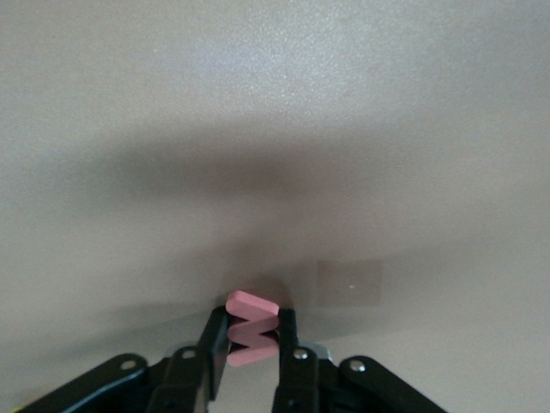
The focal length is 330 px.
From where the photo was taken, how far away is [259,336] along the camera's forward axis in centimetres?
15.0

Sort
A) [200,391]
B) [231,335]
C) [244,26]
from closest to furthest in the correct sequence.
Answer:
[200,391]
[244,26]
[231,335]

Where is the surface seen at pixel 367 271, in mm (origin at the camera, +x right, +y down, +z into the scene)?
(41, 29, 151)

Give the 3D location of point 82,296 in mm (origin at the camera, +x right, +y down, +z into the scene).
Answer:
(-91, 41, 154)

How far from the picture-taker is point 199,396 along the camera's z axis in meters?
0.097

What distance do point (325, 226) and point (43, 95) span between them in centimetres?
12.6

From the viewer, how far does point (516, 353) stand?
162mm

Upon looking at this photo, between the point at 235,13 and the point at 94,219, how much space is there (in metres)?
0.103

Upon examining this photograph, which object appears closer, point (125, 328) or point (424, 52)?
point (424, 52)

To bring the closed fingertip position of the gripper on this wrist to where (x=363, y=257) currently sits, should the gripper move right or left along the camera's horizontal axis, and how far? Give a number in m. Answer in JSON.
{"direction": "right", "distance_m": 0.049}

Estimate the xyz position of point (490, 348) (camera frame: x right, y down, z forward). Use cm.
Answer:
(10.5, 6.9, 16.2)

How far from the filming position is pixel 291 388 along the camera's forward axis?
9.4 centimetres

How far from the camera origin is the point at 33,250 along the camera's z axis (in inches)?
5.80

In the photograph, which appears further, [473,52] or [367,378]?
[473,52]

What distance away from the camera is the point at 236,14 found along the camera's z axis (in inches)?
4.87

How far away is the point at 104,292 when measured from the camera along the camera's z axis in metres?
0.153

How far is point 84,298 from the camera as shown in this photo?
0.154 m

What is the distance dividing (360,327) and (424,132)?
0.093 m

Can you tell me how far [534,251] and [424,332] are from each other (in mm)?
62

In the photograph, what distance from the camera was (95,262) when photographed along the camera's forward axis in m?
0.149

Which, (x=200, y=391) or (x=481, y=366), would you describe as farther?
(x=481, y=366)

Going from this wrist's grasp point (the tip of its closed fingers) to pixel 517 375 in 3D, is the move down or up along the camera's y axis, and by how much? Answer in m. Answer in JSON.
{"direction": "down", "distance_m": 0.024}

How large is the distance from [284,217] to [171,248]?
52 mm

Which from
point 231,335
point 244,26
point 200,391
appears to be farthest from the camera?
point 231,335

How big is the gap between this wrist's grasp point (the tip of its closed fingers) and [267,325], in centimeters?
1.8

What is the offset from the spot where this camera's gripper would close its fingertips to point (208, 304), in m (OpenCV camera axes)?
(-0.021, -0.015, -0.009)

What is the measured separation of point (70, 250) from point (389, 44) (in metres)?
0.160
